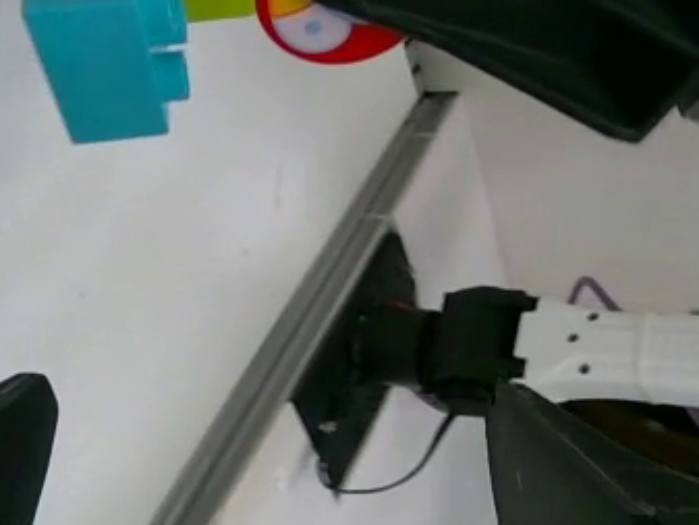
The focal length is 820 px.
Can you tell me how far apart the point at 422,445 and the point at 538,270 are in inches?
10.23

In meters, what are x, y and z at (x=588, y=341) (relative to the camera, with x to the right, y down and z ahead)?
(0.153, 0.051, 0.534)

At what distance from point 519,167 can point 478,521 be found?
1.349ft

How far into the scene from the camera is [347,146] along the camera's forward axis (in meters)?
0.635

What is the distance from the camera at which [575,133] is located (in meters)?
0.785

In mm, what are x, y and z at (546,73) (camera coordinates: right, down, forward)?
(42, -41, 182)

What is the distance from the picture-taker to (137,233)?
43.8 cm

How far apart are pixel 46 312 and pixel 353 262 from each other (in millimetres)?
287

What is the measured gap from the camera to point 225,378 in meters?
0.513

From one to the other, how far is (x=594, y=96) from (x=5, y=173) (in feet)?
0.901

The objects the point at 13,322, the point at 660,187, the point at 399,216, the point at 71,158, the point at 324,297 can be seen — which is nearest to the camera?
the point at 13,322

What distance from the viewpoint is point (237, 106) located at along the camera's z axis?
510 millimetres

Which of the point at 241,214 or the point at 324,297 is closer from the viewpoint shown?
the point at 241,214

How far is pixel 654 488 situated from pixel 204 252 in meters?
0.416

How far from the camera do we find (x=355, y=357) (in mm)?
632

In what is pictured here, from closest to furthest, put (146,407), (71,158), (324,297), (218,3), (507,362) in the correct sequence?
1. (218,3)
2. (71,158)
3. (146,407)
4. (507,362)
5. (324,297)

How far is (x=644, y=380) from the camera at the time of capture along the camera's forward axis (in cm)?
50.9

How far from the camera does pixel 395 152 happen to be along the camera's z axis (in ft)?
2.338

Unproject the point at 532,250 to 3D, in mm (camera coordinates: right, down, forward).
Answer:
(198, -13, 909)

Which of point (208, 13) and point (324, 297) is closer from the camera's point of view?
point (208, 13)

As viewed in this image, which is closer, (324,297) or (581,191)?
(324,297)

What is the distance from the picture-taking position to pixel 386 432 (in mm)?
713

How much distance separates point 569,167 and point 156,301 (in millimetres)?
497
